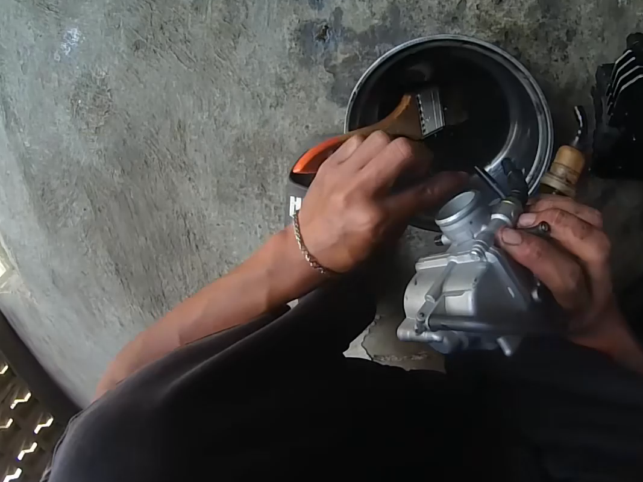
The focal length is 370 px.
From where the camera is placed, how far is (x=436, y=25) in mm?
316

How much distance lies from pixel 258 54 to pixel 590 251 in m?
0.38

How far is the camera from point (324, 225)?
0.26m

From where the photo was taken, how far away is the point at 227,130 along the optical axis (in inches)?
17.62

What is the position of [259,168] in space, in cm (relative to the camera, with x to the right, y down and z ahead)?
(-8.0, -9.2, 46.5)

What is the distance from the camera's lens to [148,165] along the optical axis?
0.51 metres

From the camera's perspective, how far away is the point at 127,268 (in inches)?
25.95

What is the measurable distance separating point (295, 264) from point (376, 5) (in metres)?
0.27

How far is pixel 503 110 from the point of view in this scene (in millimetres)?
339

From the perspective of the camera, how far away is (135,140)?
19.34 inches

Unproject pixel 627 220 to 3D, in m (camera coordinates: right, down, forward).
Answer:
(0.386, -0.025, 0.354)

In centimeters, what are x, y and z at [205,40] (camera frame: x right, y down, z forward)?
(-14.8, -23.9, 38.7)

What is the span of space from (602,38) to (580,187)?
180mm

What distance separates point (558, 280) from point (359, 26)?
0.32 meters

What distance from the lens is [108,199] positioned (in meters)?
0.57

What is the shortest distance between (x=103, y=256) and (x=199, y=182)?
335mm

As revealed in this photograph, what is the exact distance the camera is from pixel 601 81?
0.24 m

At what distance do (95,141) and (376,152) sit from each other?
509 millimetres
